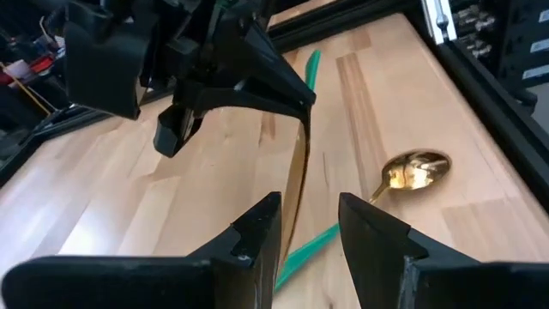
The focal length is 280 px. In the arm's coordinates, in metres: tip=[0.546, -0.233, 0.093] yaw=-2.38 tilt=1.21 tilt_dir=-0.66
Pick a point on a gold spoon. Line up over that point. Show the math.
Gold spoon: at (415, 168)
Spot straight below the gripper: (346, 289)
Error right in the picture ~ 0.063 m
Error up in the picture ~ 0.067 m
Picture right, in the arm's axes = (cos(yaw), sin(yaw)) = (cos(-2.38), sin(-2.38)) = (-0.724, -0.690)
Picture up, in the arm's axes = (-sin(yaw), cos(yaw)) = (0.690, -0.724)
Move = error right * picture right + error up * picture up = 0.063 * (-0.724, -0.690) + 0.067 * (0.690, -0.724) = (0.001, -0.092) m
Target = tip + move = (0.546, -0.233) + (0.001, -0.092) = (0.547, -0.325) m
Distance to move = sqrt(0.001**2 + (-0.092)**2) = 0.092 m
Lined up before the move (within 0.02 m)? 0.092 >= 0.02, so no
